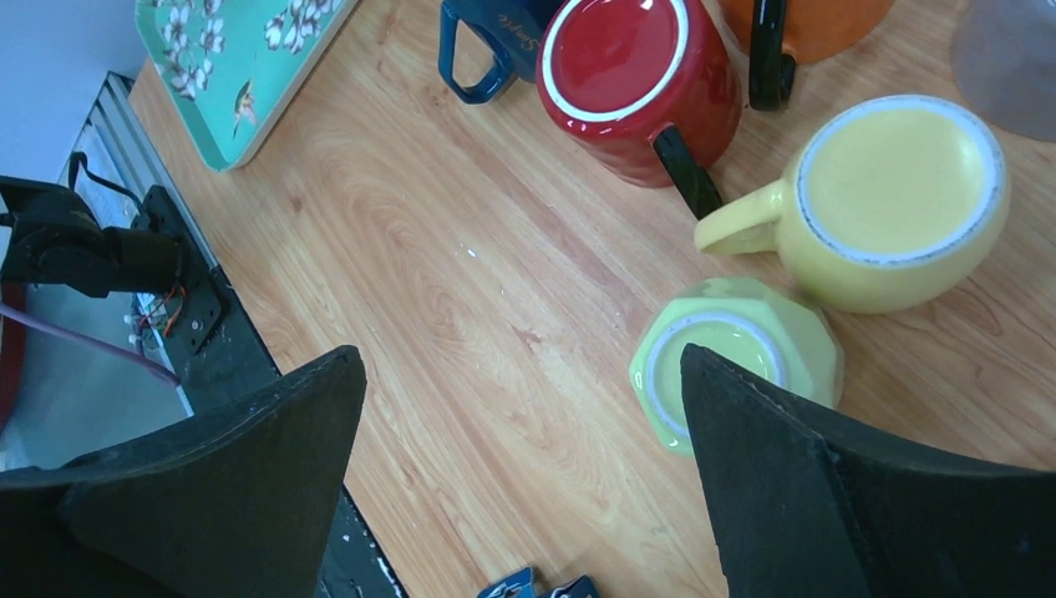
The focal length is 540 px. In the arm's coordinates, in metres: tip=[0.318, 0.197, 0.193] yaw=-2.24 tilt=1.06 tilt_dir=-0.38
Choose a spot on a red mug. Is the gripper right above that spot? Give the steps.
Red mug: pixel (635, 77)
Spot straight below the gripper: (659, 359)
Error right in the picture ≈ 0.016 m (measured parallel to the ground, though from here the point appears left of the landing spot)
Error up in the picture ≈ 0.123 m
Picture right, in the arm's axes = (cos(yaw), sin(yaw)) = (cos(-2.24), sin(-2.24)) = (-0.620, -0.784)
Picture up, in the arm's axes = (-sin(yaw), cos(yaw)) = (0.784, -0.620)
Move = error right × picture right + error up × picture up = 0.016 × (-0.620, -0.784) + 0.123 × (0.784, -0.620) = (0.087, -0.089) m
Target = tip + move = (0.318, 0.197) + (0.087, -0.089) = (0.405, 0.108) m
Distance to move = √(0.087² + (-0.089)²) = 0.124 m
Lined up (within 0.02 m)? 0.124 ≥ 0.02, so no
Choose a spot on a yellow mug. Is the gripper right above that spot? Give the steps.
Yellow mug: pixel (878, 217)
Spot straight below the gripper: (659, 359)
Error right in the picture ≈ 0.099 m
Error up in the picture ≈ 0.045 m
Picture right, in the arm's axes = (cos(yaw), sin(yaw)) = (cos(-2.24), sin(-2.24)) = (-0.620, -0.784)
Picture up, in the arm's axes = (-sin(yaw), cos(yaw)) = (0.784, -0.620)
Move = error right × picture right + error up × picture up = 0.099 × (-0.620, -0.784) + 0.045 × (0.784, -0.620) = (-0.026, -0.106) m
Target = tip + move = (0.318, 0.197) + (-0.026, -0.106) = (0.292, 0.091) m
Distance to move = √((-0.026)² + (-0.106)²) = 0.109 m
Lined up (within 0.02 m)? 0.109 ≥ 0.02, so no
